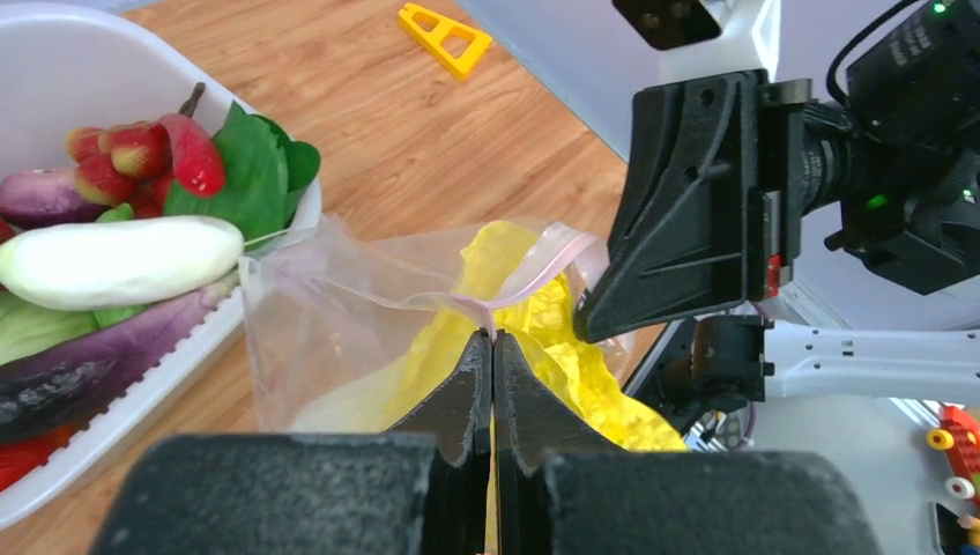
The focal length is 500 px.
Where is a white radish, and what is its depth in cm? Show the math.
Position in the image: (113, 265)
Edges: (118, 222), (125, 305)
Apparent span = √((125 − 118)² + (305 − 222)²) = 83 px
Real span ≈ 5.2 cm
Distance = focal length × real span ÷ apparent span = 500 × 5.2 ÷ 83 = 31.3 cm
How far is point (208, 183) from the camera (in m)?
0.317
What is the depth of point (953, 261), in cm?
25.9
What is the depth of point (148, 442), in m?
0.408
